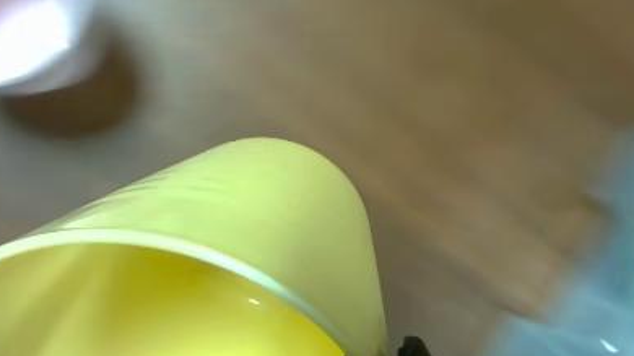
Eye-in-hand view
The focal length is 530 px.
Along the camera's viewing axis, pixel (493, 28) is 33.2 cm out.
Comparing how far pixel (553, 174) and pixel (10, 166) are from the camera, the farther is pixel (553, 174).
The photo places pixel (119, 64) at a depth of 29.5 cm.
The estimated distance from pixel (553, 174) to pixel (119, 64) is 27.4 cm.
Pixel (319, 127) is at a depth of 31.3 cm.
